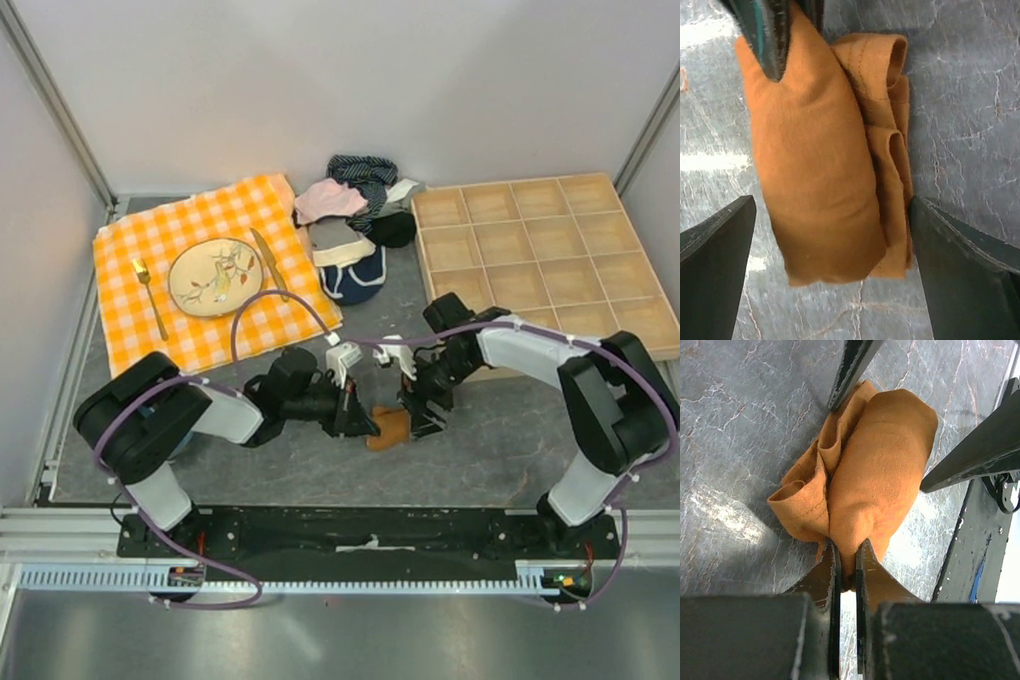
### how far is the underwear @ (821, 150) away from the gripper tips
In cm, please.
4 cm

